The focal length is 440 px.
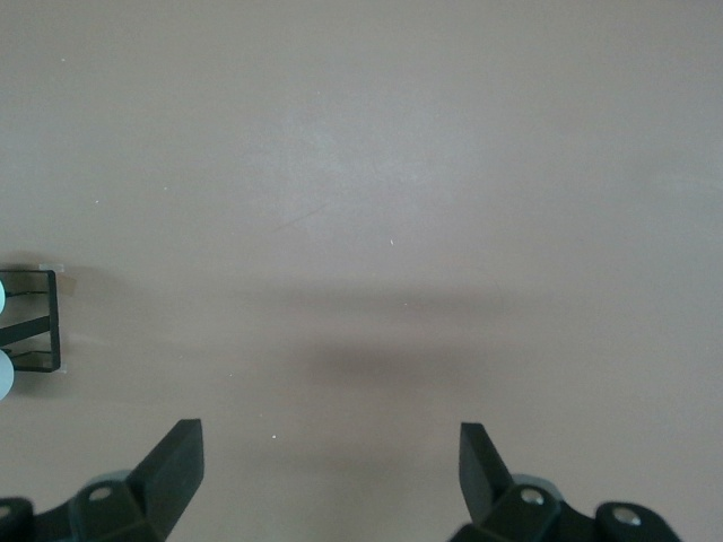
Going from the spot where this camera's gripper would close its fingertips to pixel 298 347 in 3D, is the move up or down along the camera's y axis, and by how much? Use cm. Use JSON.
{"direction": "down", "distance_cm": 3.6}

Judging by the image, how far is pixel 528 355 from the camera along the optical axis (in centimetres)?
55.8

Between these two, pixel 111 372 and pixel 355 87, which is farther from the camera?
pixel 111 372

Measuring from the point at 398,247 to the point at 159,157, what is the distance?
1.028 ft

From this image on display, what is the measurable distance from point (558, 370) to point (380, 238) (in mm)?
286

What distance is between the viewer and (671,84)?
514mm

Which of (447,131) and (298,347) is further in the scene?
(298,347)

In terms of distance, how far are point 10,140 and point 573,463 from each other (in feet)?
2.712

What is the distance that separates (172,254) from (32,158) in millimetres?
207

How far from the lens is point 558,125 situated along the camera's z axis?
1.713 feet

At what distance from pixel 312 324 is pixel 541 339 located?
0.293 meters

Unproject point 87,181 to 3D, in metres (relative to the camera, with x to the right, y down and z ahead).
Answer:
(-0.344, -0.114, 0.538)

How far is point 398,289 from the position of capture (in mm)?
550

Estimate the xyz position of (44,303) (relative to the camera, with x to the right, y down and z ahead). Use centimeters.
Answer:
(-41.0, 3.9, 55.5)

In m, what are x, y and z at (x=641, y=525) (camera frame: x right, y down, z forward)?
(0.059, 0.054, 0.092)

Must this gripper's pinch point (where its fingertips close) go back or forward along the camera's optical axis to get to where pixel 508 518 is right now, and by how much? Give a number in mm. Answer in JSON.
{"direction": "back", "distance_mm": 67}

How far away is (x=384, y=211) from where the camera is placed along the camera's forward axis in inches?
21.17

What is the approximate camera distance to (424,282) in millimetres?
548

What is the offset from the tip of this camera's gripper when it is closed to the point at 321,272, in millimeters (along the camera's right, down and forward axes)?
(-43, -60, 385)

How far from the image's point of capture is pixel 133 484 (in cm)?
11.4

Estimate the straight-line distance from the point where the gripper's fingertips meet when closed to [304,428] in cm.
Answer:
44.1

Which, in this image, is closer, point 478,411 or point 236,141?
point 236,141

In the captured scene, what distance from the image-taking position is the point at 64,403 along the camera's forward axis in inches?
22.66

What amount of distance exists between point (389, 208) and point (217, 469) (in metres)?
0.415

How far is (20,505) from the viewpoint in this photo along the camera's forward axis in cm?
11.8
